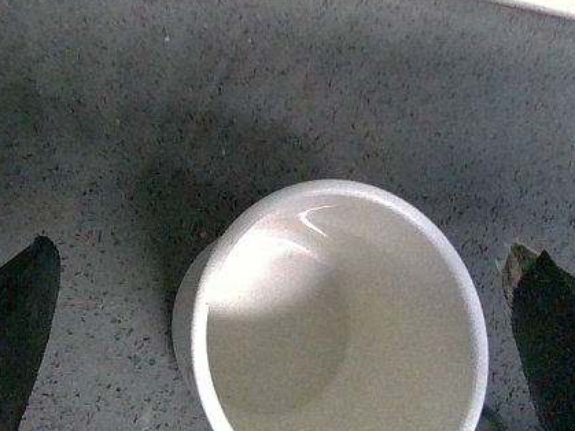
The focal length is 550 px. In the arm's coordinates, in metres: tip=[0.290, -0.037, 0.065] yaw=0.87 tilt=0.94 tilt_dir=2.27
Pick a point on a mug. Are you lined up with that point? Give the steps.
Mug: at (330, 334)
Where the gripper would land if lowered straight down: (205, 298)
Error right in the image ≈ 0.074 m
Error up in the image ≈ -0.003 m
Image right, in the arm's axes = (cos(yaw), sin(yaw)) = (cos(0.87), sin(0.87)) = (0.645, 0.764)
Image up, in the arm's axes = (-sin(yaw), cos(yaw)) = (-0.764, 0.645)
Move = error right × image right + error up × image up = 0.074 × (0.645, 0.764) + (-0.003) × (-0.764, 0.645) = (0.050, 0.055) m
Goal = tip + move = (0.290, -0.037) + (0.050, 0.055) = (0.340, 0.018) m
Distance to move = √(0.050² + 0.055²) = 0.074 m
Lined up (within 0.02 m)? 0.074 ≥ 0.02, so no
